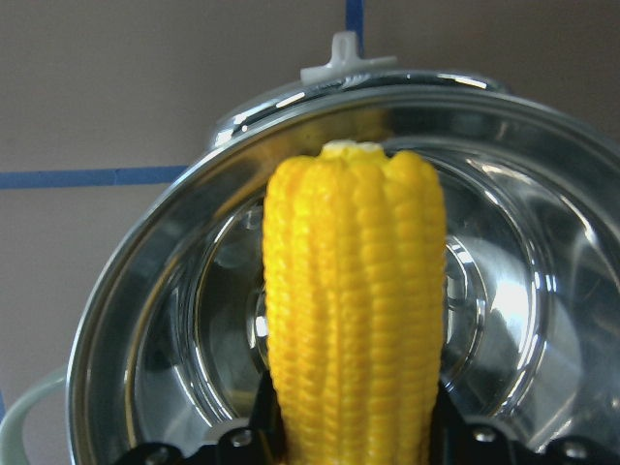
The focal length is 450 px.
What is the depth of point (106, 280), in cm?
14.4
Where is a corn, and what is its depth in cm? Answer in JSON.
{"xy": [354, 228], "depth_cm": 11.8}
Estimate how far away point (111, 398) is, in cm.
16.5
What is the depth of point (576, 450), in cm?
10.4
